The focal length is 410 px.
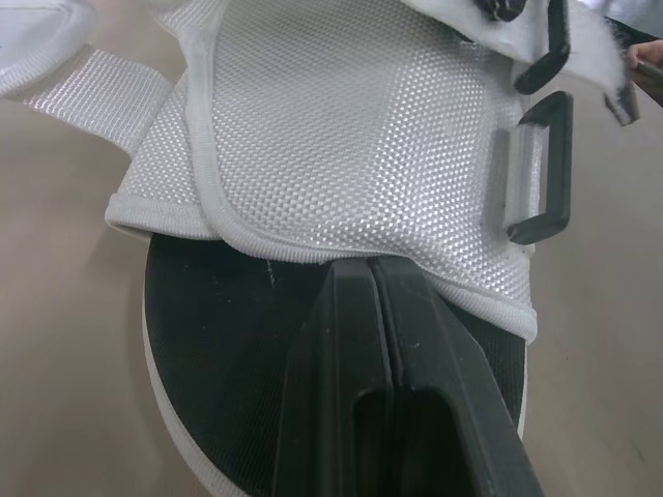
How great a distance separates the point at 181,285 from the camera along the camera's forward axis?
11.1cm

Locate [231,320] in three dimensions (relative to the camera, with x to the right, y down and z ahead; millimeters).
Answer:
(-26, 18, 102)

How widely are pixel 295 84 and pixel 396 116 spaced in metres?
0.030

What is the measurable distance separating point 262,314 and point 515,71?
0.313ft

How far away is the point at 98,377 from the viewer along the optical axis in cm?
10.4

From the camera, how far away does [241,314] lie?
0.102 m

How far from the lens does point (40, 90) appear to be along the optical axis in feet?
0.381

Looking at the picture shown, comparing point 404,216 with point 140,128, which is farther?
point 140,128

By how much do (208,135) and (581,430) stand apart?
12.1 cm

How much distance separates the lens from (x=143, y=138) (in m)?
0.119

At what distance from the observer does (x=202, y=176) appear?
100mm

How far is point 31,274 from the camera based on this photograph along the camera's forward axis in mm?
130

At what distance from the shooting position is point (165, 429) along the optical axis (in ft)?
0.299

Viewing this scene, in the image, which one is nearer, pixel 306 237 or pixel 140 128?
pixel 306 237

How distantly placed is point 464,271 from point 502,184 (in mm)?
30

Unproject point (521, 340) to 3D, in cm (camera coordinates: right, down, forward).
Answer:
(4.8, 2.3, 10.3)

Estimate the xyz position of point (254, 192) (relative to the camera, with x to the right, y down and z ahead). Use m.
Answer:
(-0.018, -0.013, 0.092)

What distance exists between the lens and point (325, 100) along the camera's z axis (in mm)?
102

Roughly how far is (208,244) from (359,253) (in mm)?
48

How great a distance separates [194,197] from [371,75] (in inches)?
2.11
